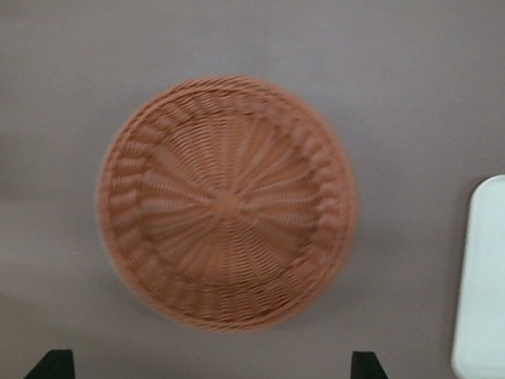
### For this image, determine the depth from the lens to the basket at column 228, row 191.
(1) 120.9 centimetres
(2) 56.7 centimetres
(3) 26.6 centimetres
2

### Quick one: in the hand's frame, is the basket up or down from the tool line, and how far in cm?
Up 0.3 centimetres

